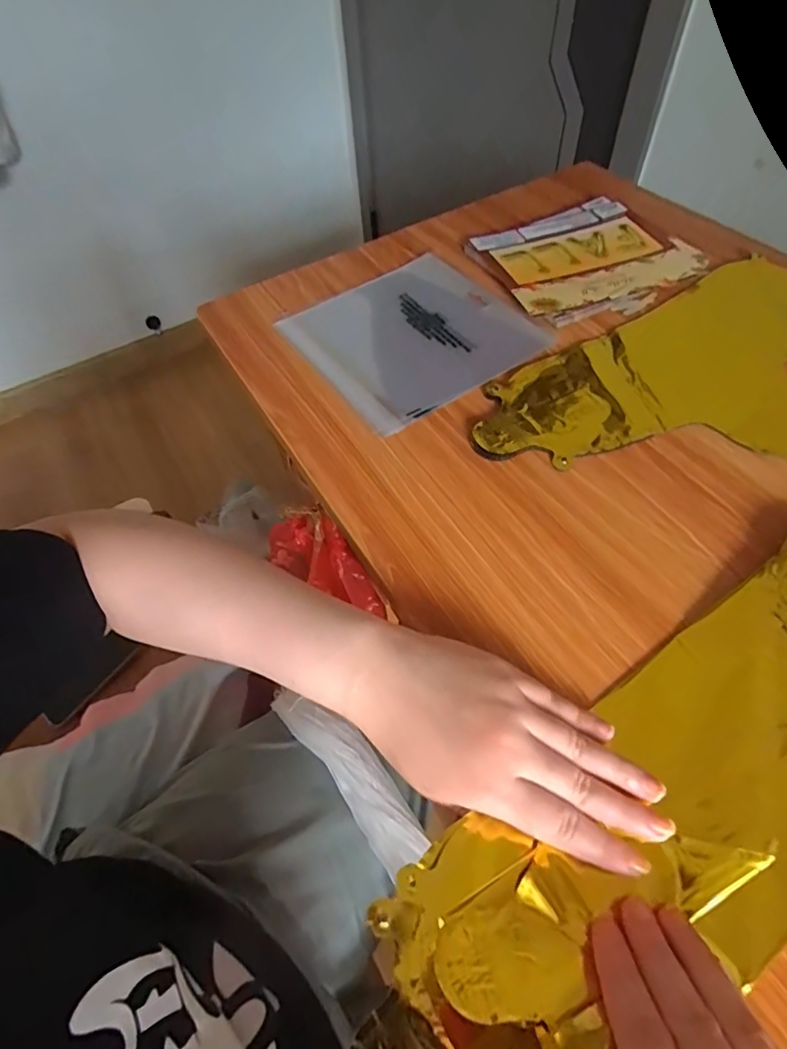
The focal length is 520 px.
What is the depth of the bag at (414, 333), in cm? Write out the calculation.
Opposite edges: (277, 322), (553, 340)
Real size ≈ 26.7 cm
Size in pixels = √((553 − 277)² + (340 − 322)²) = 277 px
Distance from the camera = focal length × real size ÷ size in pixels = 520 × 26.7 ÷ 277 = 50.1 cm
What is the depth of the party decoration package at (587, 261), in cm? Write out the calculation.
Opposite edges: (465, 245), (708, 265)
Real size ≈ 25.6 cm
Size in pixels = √((708 − 465)² + (265 − 245)²) = 244 px
Distance from the camera = focal length × real size ÷ size in pixels = 520 × 25.6 ÷ 244 = 54.6 cm
